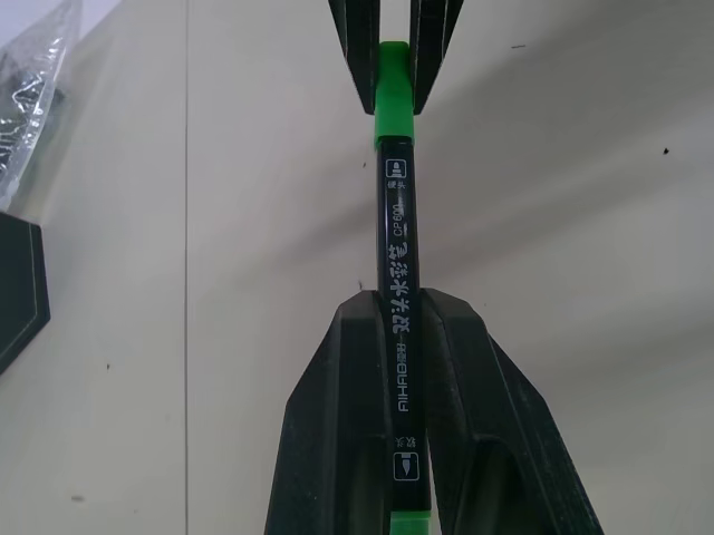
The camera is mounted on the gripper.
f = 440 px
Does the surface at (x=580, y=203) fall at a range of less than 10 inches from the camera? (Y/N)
Y

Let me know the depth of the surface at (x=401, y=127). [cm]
about 10.3 centimetres

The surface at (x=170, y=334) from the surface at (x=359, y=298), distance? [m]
about 0.206 metres

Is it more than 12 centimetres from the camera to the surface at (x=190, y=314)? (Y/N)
Y

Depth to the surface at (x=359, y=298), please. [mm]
about 92 millimetres

